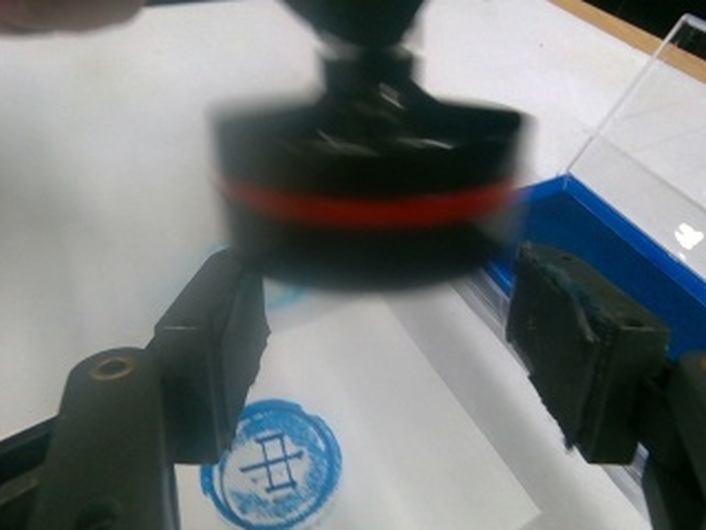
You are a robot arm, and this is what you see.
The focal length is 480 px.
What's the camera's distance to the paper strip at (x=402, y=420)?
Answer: 0.170m.
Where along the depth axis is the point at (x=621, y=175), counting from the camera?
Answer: 0.283m.
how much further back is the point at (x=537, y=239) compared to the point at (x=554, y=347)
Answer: 0.131m.
